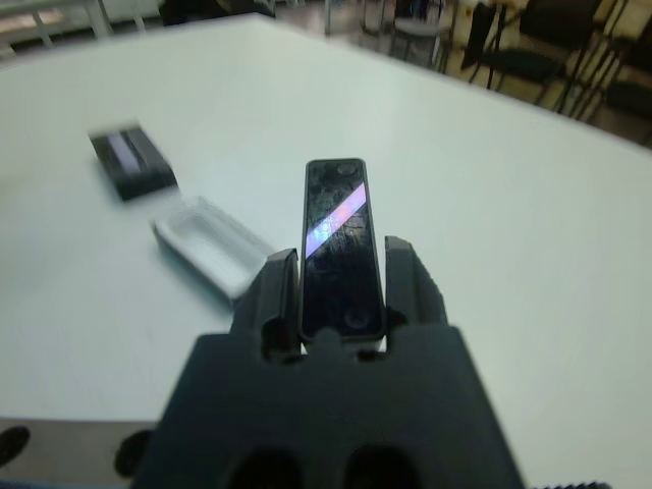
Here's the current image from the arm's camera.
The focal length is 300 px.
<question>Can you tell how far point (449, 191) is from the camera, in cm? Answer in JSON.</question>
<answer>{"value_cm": 34.4}</answer>
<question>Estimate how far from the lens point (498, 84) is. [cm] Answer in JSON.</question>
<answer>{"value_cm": 242.6}</answer>
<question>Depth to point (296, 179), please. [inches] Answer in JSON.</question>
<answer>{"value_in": 13.4}</answer>
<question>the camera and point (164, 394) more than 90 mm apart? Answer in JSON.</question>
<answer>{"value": true}</answer>
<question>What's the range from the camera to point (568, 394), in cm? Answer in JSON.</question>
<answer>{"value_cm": 19.7}</answer>
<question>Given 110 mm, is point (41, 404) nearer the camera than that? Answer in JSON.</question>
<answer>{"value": false}</answer>
